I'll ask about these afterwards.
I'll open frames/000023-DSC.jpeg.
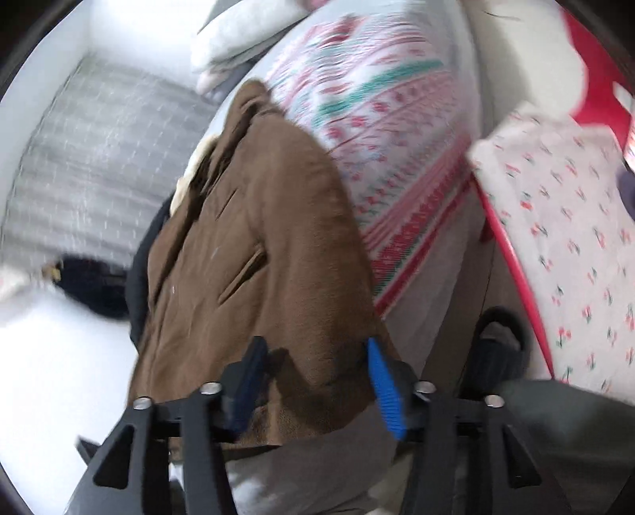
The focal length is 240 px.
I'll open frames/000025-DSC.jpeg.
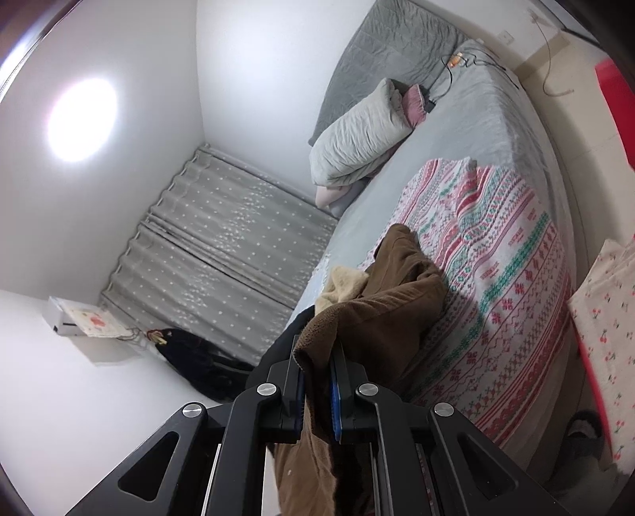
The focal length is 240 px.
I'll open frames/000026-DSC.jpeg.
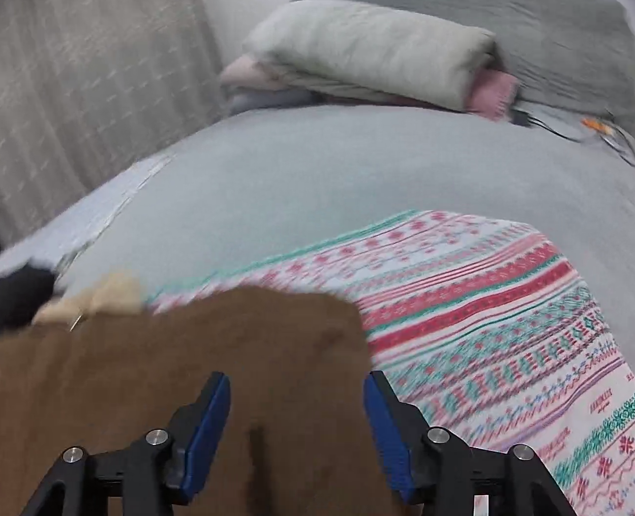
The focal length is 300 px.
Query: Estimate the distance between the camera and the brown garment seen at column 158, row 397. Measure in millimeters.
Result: 167 millimetres
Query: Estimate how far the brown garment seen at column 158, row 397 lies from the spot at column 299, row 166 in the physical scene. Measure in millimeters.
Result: 513 millimetres
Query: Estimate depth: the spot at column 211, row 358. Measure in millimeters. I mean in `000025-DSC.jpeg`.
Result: 2215 millimetres
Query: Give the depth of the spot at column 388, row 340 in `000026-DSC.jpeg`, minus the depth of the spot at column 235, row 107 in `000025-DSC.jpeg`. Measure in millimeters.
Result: -1924 millimetres
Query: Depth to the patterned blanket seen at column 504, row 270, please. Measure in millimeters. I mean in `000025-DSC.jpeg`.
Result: 249 millimetres
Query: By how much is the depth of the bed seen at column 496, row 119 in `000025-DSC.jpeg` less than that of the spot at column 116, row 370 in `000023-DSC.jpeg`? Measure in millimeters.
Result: 934 millimetres
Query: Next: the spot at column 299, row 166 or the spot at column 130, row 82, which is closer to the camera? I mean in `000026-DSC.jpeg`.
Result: the spot at column 299, row 166
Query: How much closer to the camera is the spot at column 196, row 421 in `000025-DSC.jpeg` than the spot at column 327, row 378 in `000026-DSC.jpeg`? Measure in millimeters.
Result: 112 millimetres
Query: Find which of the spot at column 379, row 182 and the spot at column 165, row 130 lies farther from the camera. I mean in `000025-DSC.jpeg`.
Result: the spot at column 165, row 130
